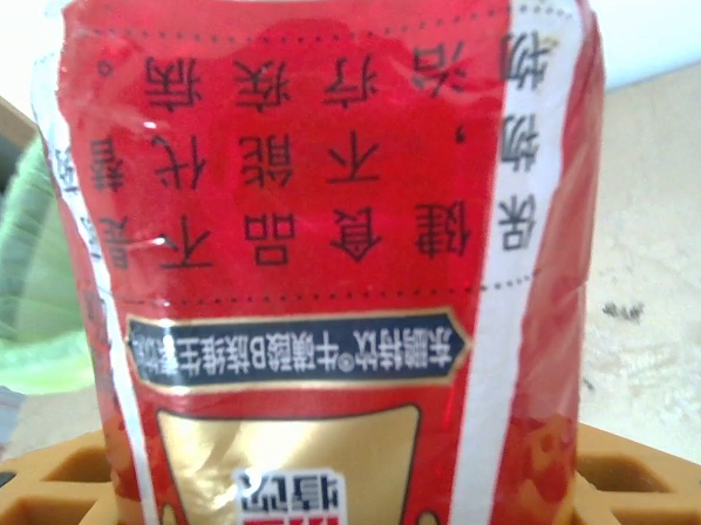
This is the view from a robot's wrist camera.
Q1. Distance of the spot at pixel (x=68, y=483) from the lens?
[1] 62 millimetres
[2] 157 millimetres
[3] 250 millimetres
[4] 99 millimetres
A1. 1

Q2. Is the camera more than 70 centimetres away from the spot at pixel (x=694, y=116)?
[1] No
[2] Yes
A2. 1

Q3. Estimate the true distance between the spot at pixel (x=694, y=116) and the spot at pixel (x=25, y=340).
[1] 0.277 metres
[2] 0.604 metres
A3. 2

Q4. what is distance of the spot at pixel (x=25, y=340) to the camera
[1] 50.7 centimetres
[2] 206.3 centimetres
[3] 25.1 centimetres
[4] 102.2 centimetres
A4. 3

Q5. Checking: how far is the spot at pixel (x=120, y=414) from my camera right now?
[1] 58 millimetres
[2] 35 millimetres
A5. 1

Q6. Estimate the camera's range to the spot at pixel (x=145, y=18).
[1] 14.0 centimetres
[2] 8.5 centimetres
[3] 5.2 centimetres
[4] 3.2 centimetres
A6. 3

